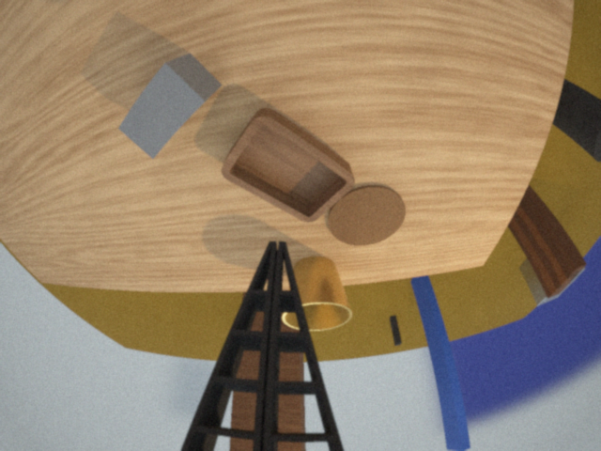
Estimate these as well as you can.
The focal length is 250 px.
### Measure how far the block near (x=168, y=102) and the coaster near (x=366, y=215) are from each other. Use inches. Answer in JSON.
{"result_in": 8.7}

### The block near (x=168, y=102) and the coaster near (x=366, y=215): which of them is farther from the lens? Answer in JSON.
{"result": "coaster"}

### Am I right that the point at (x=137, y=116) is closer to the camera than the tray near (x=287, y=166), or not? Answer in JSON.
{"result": true}

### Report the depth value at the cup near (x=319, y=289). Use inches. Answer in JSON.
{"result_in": 11.1}

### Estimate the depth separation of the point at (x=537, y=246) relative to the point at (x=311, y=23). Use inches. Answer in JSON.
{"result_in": 36.9}

